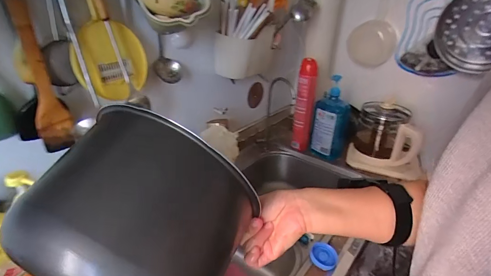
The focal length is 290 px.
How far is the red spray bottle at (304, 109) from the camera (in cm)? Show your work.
Endpoints: (310, 57), (299, 150)
Actual size ≈ 33.2 cm
Size in pixels = √((310 − 299)² + (150 − 57)²) = 94 px
Distance from the camera = focal length × actual size / size in pixels = 290 × 33.2 / 94 = 102.4 cm
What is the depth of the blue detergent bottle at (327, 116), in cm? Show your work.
Endpoints: (338, 74), (327, 159)
Actual size ≈ 30.0 cm
Size in pixels = √((338 − 327)² + (159 − 74)²) = 86 px
Distance from the camera = focal length × actual size / size in pixels = 290 × 30.0 / 86 = 101.2 cm
